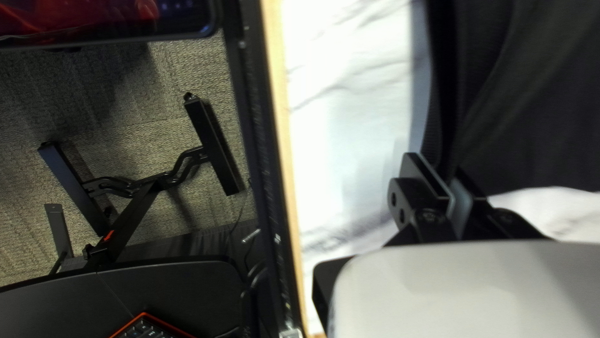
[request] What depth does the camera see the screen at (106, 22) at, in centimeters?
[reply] approximately 16.0 cm
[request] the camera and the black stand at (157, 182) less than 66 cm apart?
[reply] no
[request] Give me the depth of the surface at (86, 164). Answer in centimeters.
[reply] approximately 109.1 cm
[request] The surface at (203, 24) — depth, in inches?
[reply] approximately 5.9 in
